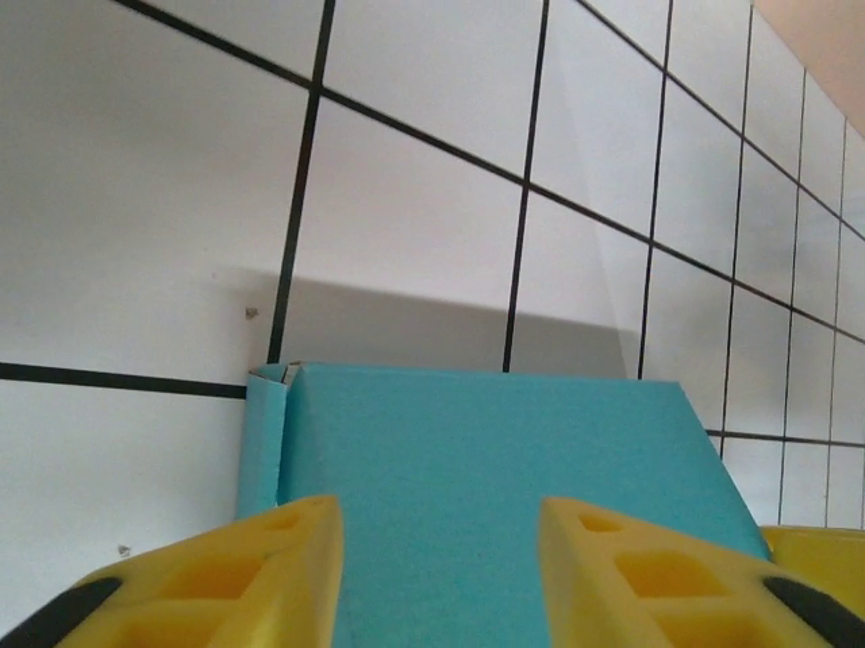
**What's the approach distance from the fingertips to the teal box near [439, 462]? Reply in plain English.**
The axial distance from the jaws to the teal box is 5.7 centimeters.

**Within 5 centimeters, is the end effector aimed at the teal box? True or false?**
True.

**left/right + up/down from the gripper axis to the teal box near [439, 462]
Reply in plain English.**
To center the teal box near [439, 462] on the tool axis, the gripper moves 0.1 centimeters right and 3.6 centimeters down.

